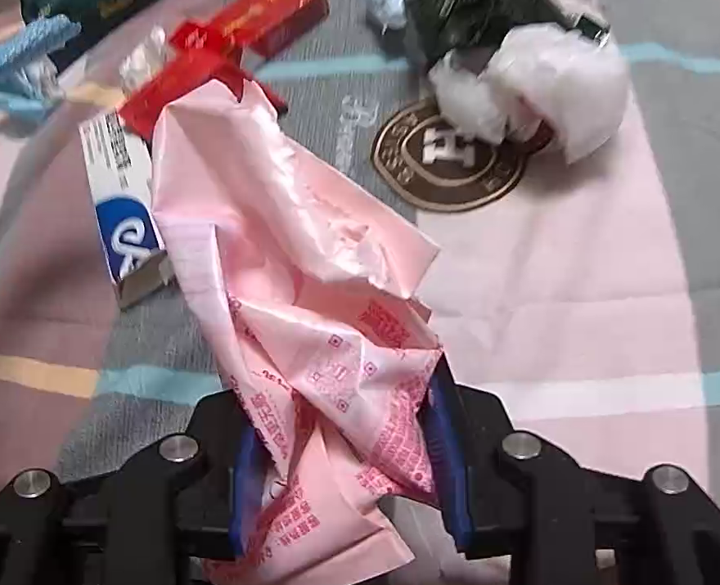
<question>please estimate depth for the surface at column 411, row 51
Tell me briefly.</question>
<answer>Close to 275 millimetres.</answer>
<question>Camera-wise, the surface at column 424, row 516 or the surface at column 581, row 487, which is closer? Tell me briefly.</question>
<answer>The surface at column 581, row 487 sits closer.</answer>
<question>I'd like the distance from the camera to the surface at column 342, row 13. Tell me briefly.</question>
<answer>315 millimetres, roughly.</answer>
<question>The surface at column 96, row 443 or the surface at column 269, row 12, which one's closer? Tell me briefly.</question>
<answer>the surface at column 96, row 443</answer>
